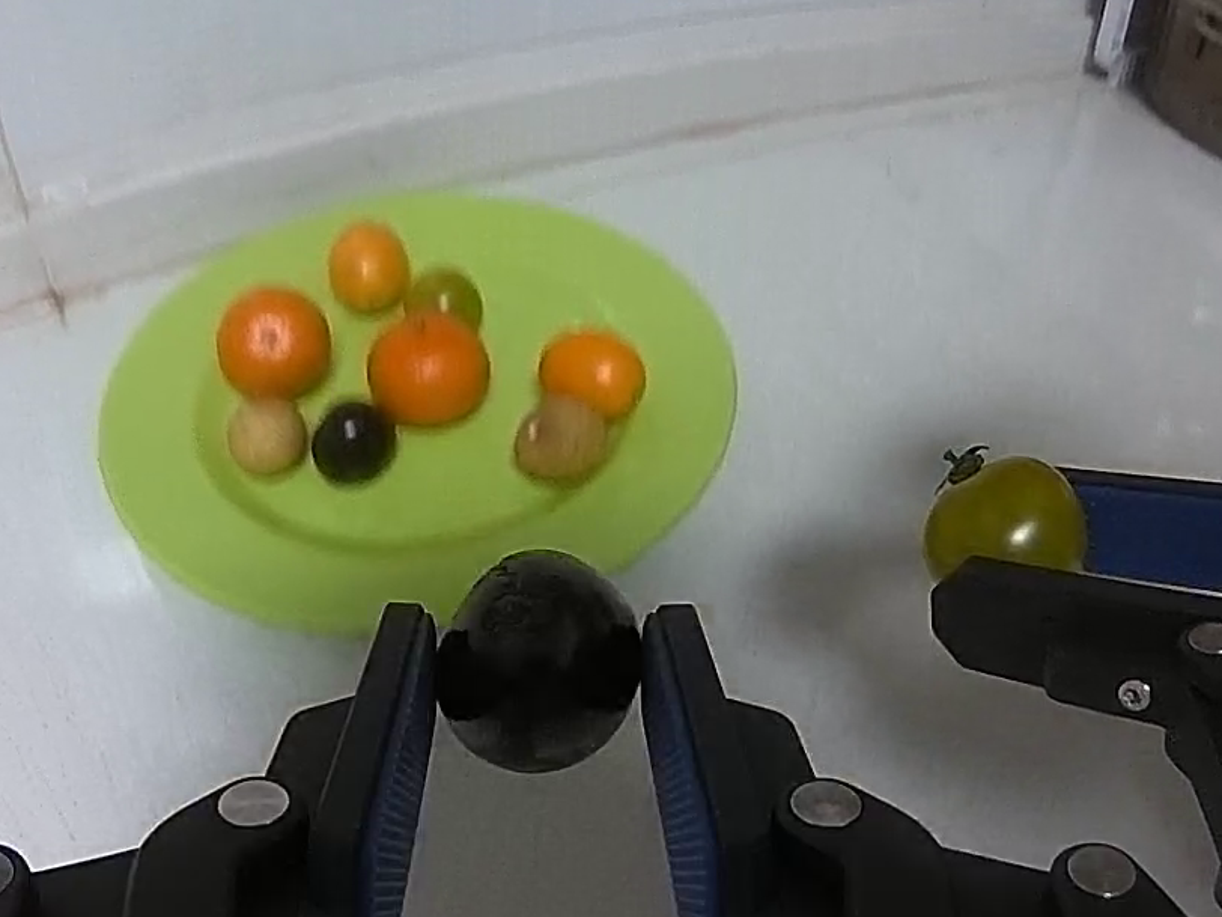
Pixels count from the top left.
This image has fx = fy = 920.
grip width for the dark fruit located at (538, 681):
2.6cm
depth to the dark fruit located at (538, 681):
11.0cm
